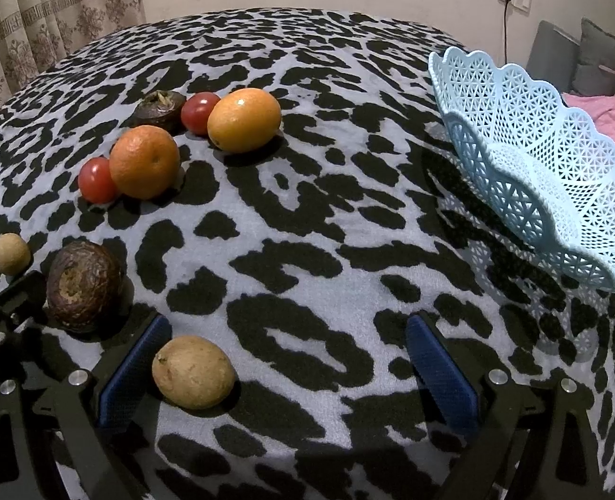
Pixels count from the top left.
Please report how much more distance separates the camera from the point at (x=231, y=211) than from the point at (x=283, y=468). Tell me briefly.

Just about 2 in.

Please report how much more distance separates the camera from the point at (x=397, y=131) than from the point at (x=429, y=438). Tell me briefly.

Just about 4 in.

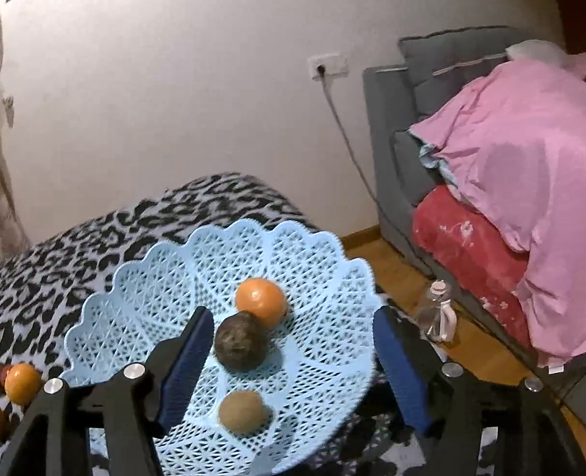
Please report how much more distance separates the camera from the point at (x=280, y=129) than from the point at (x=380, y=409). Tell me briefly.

Just about 41 in.

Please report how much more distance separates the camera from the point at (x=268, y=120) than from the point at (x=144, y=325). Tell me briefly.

Just about 37 in.

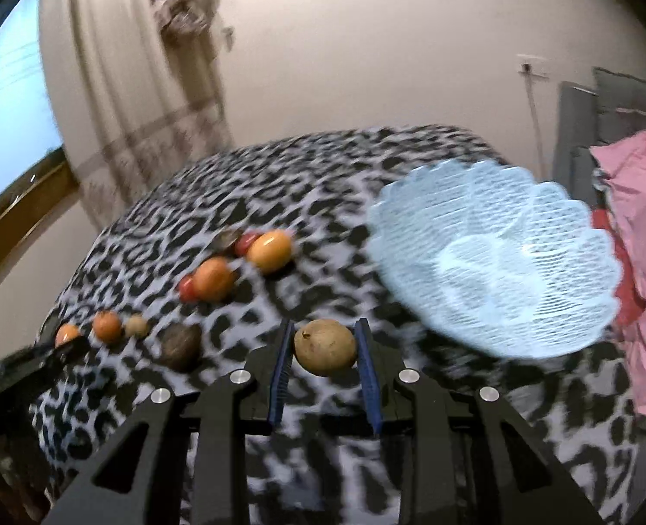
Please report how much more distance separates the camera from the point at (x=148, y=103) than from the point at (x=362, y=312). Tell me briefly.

Just about 21 in.

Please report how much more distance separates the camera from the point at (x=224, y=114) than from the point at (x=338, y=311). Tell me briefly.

Just about 38 in.

